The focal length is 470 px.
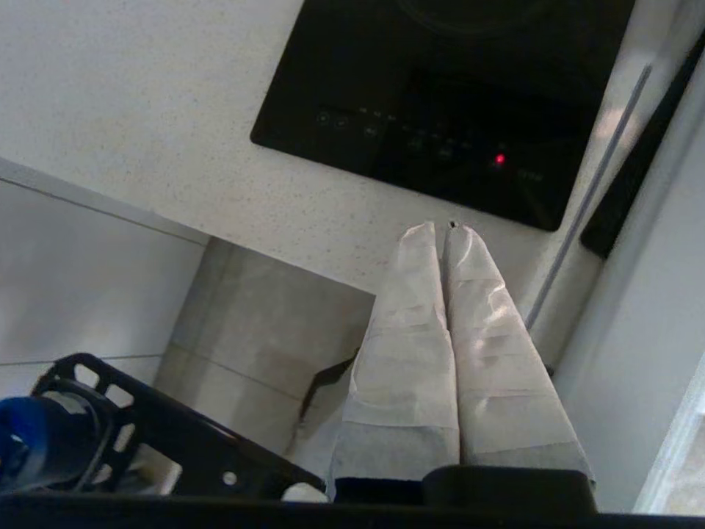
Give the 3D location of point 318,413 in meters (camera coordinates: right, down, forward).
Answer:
(-0.078, 0.347, 1.115)

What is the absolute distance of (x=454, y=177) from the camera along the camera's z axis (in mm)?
416

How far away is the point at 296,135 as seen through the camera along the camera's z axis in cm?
46.9

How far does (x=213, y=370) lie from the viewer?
1.499m

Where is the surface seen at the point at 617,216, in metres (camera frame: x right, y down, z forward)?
(0.218, -0.040, 0.372)

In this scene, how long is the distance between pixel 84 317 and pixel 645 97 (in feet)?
3.980

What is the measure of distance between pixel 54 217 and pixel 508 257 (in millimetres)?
948

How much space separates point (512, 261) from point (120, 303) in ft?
3.726

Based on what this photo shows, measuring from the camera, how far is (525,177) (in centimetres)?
39.7

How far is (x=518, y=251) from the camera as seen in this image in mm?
392

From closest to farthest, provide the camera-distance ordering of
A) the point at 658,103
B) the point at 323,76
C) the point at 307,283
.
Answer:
the point at 658,103 < the point at 323,76 < the point at 307,283

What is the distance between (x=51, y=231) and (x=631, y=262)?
105.6 cm

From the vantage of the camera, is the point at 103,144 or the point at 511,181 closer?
the point at 511,181

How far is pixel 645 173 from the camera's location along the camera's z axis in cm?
36.8

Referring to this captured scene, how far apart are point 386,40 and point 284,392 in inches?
45.64

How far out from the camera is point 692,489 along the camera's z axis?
352 millimetres

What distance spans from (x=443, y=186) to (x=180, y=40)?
340mm

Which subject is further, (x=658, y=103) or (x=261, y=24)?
(x=261, y=24)

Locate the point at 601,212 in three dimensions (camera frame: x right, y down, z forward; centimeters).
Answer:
(20.6, -4.3, 37.5)

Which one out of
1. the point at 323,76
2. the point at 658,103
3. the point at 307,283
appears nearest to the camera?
the point at 658,103

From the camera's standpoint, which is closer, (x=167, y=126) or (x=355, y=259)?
(x=355, y=259)

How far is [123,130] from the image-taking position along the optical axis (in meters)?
0.536

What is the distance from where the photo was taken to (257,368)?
4.777ft
